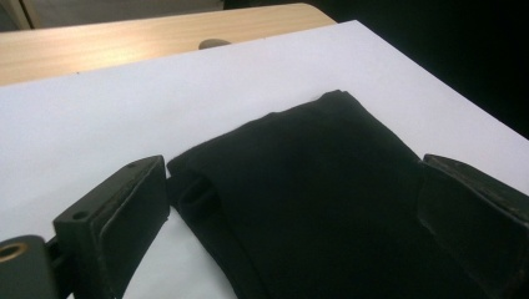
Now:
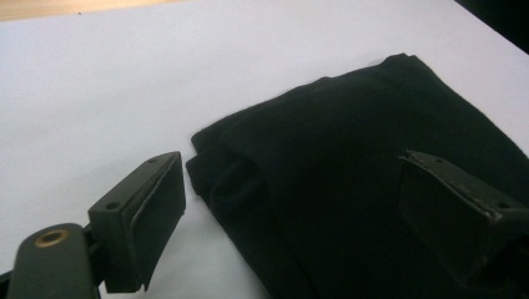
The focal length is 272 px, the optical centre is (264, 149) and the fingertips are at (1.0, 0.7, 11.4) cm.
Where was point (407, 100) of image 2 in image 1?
[335, 127]
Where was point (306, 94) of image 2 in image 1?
[252, 127]
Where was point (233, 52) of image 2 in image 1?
[201, 97]
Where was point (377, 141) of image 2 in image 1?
[307, 160]
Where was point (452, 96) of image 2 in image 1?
[371, 122]
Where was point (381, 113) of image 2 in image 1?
[311, 139]
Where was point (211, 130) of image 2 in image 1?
[181, 158]
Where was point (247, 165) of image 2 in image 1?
[205, 181]
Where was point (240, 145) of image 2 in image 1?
[199, 167]
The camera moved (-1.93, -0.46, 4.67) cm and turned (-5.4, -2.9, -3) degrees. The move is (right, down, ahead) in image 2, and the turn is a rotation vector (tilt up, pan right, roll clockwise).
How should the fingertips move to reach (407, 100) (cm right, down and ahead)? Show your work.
Match in image 1: (335, 127)
Lens distortion: small
With the camera's turn undone = (335, 127) rotated by (5.4, 2.9, 3) degrees = (353, 105)
Parallax in x = 353 - 407 = -54 px
Pixels from centre = 353 - 264 = 89 px
Depth = (focal length · move right - pixels from centre · move ahead) / parallax = (272 · (-1.93) - 89 · 4.67) / (-54) = (-524.96 - 415.63) / (-54) = -940.59 / (-54) = 17.4 cm
Right of the camera = (x - centre x) · depth / focal length = (407 - 264) · 17.4 / 272 = 9.1 cm
Down from the camera = (y - centre y) · depth / focal length = (100 - 149) · 17.4 / 272 = -3.1 cm
Offset = (right, down, depth) - fingertips = (9.1, -3.1, 17.4) - (1.0, 0.7, 11.4) = (8.1, -3.8, 6.0) cm
If I closed now, would that point be between the fingertips? no
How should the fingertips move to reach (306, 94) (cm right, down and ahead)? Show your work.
Match in image 1: (252, 127)
Lens distortion: small
With the camera's turn undone = (252, 127) rotated by (5.4, 2.9, 3) degrees = (268, 101)
Parallax in x = 268 - 306 = -38 px
Pixels from centre = 268 - 264 = 4 px
Depth = (focal length · move right - pixels from centre · move ahead) / parallax = (272 · (-1.93) - 4 · 4.67) / (-38) = (-524.96 - 18.68) / (-38) = -543.64 / (-38) = 14.3 cm
Right of the camera = (x - centre x) · depth / focal length = (306 - 264) · 14.3 / 272 = 2.2 cm
Down from the camera = (y - centre y) · depth / focal length = (94 - 149) · 14.3 / 272 = -2.9 cm
Offset = (right, down, depth) - fingertips = (2.2, -2.9, 14.3) - (1.0, 0.7, 11.4) = (1.2, -3.6, 2.9) cm
If I closed now, would that point be between the fingertips? no
